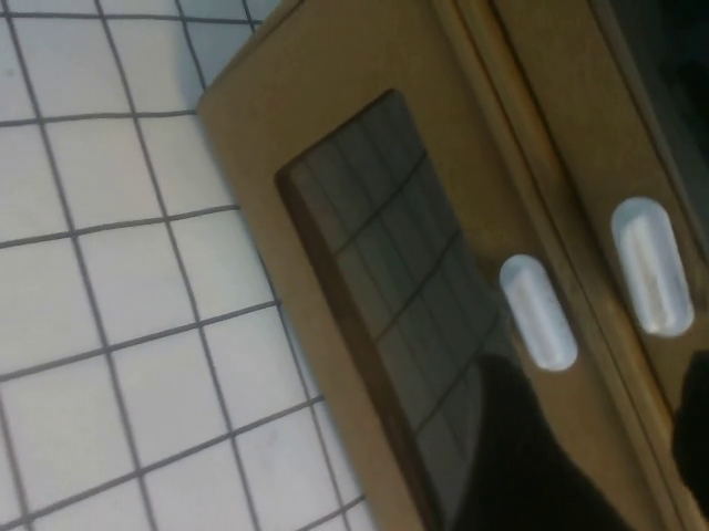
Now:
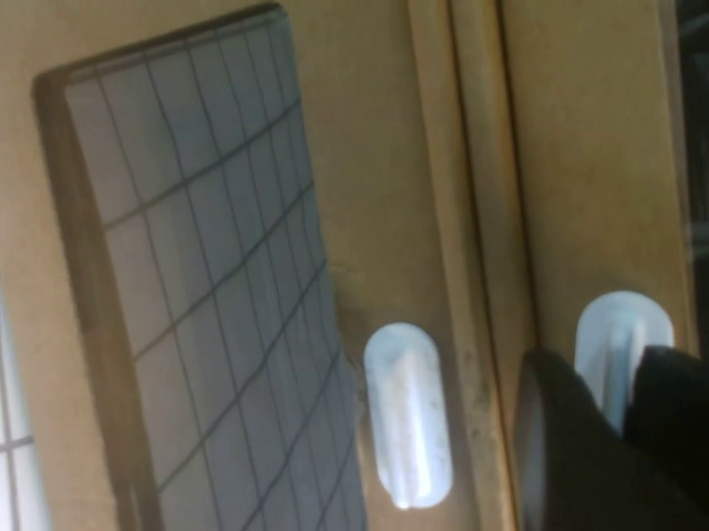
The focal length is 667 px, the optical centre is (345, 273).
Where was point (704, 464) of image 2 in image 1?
on the gripper
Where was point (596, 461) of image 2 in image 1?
on the gripper
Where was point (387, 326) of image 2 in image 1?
[508, 260]
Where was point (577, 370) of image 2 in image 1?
[618, 254]
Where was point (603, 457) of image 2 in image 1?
on the gripper
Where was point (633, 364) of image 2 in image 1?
[646, 240]
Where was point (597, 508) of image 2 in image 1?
on the gripper
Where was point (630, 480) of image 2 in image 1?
on the gripper
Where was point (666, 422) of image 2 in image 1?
on the gripper
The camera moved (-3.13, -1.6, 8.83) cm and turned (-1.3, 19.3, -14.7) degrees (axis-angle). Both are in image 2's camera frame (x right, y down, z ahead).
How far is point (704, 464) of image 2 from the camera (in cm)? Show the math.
In image 1: it moves with the camera, so can't triangulate
Depth ≈ 9.6 cm
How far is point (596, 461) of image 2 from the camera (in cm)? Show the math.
In image 1: it moves with the camera, so can't triangulate
Depth ≈ 7.8 cm
